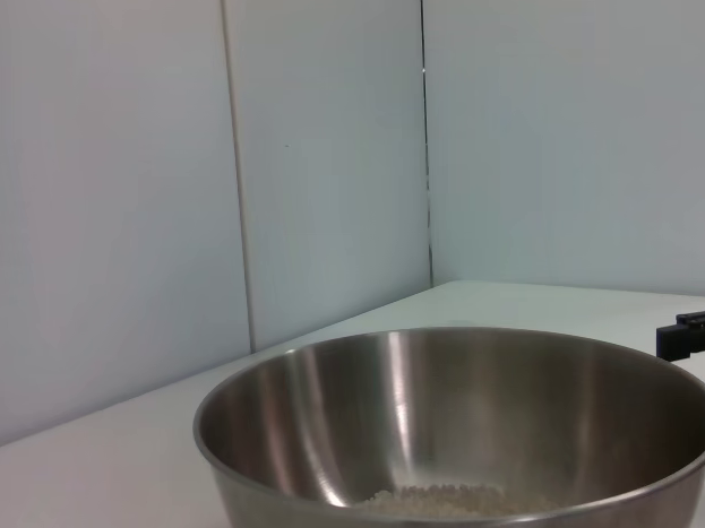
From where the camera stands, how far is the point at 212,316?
0.660 meters

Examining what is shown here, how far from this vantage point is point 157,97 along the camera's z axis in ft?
1.945

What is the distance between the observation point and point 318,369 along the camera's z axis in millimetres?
386

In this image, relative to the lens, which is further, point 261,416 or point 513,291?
point 513,291

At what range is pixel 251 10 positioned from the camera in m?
0.671

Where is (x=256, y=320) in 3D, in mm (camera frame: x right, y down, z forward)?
(-99, 58, 706)

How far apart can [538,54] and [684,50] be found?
162 millimetres

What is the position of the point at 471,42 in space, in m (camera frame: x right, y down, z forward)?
(0.152, -0.285, 0.892)

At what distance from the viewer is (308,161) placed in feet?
2.468

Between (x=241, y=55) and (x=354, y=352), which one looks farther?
(x=241, y=55)

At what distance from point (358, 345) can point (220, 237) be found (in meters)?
0.299

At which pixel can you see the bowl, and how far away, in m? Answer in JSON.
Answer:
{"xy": [447, 403], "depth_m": 0.402}

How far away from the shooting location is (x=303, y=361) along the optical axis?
1.251 feet

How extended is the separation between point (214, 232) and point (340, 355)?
0.298 metres

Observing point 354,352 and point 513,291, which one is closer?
point 354,352

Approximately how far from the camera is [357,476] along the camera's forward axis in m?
0.384

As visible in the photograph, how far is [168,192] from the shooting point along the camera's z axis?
23.93 inches

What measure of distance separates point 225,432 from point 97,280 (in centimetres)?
29.3
